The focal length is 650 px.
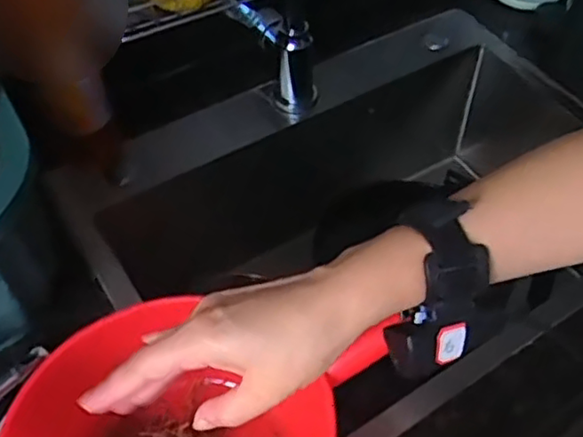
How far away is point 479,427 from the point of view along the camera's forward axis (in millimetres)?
526

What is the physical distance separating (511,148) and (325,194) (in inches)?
11.75

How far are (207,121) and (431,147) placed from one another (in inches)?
13.44

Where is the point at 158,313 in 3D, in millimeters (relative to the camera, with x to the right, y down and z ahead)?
(-93, 68, 472)

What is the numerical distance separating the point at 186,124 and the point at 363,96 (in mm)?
218

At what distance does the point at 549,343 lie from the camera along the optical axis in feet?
1.791

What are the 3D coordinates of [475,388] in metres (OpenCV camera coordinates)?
(0.159, 0.147, 0.541)

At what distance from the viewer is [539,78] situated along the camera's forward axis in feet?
2.595

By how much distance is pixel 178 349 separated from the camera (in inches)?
13.07

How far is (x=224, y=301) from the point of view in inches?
13.39

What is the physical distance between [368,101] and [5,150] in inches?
18.32

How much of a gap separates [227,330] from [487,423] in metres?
0.306

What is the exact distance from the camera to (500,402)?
0.534 meters

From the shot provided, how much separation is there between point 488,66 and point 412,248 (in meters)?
0.582

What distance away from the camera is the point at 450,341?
36.3 cm

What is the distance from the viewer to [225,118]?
77.4 cm

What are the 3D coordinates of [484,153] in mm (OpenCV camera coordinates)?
(289, -97, 941)

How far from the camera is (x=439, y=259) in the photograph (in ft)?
1.086
